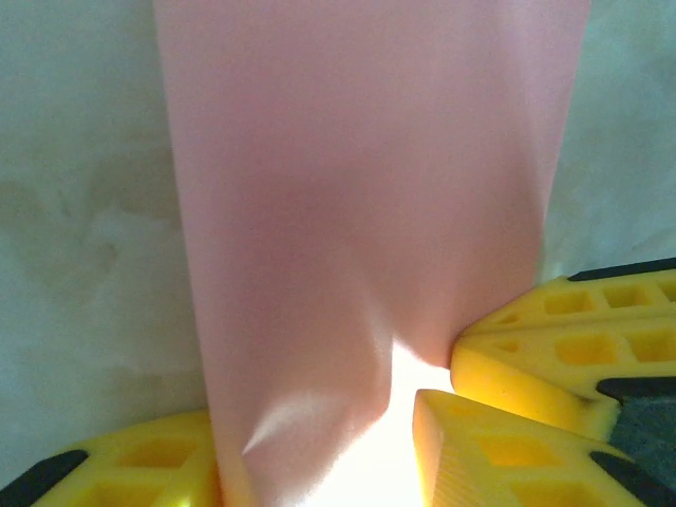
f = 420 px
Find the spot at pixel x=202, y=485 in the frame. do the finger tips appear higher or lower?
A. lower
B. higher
B
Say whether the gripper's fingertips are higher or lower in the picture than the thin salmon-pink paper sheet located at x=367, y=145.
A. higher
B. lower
B
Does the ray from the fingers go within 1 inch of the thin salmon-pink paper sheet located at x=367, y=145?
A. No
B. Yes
A
